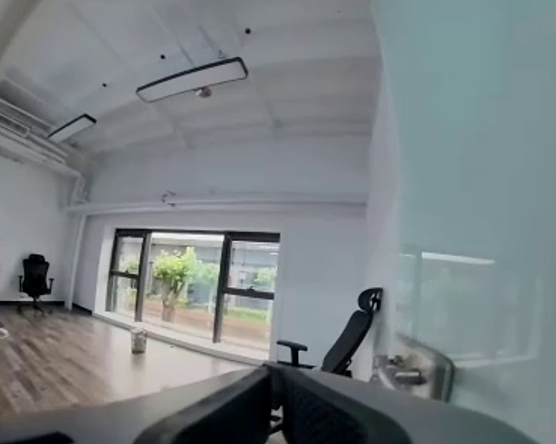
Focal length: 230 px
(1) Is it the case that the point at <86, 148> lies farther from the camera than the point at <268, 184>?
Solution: yes
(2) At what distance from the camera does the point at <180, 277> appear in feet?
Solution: Somewhere near 11.9 ft.
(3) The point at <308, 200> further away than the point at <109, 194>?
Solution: no
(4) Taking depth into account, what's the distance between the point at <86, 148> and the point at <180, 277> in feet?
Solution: 11.7 ft
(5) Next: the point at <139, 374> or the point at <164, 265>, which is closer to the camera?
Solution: the point at <139, 374>
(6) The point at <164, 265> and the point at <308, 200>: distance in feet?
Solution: Estimated: 9.3 ft.
